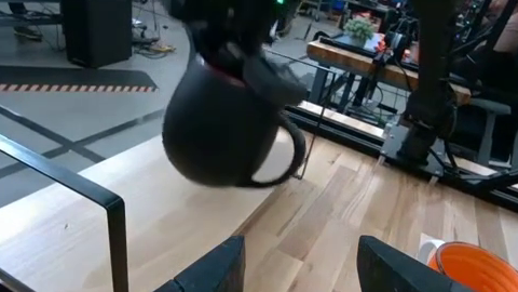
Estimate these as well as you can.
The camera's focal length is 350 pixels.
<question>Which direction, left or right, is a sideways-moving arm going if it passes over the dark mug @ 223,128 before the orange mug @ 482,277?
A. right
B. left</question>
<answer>A</answer>
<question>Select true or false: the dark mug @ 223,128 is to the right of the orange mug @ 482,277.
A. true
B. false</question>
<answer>B</answer>
